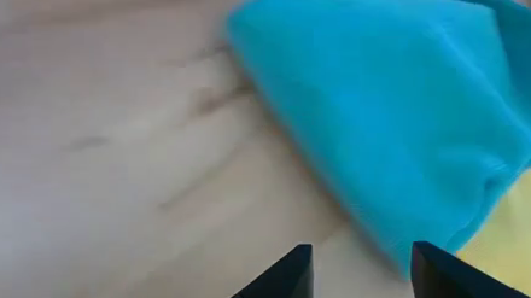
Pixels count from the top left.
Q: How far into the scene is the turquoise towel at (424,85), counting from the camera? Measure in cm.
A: 19.2
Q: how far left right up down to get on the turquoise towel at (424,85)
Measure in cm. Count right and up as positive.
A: +3.8, +3.9
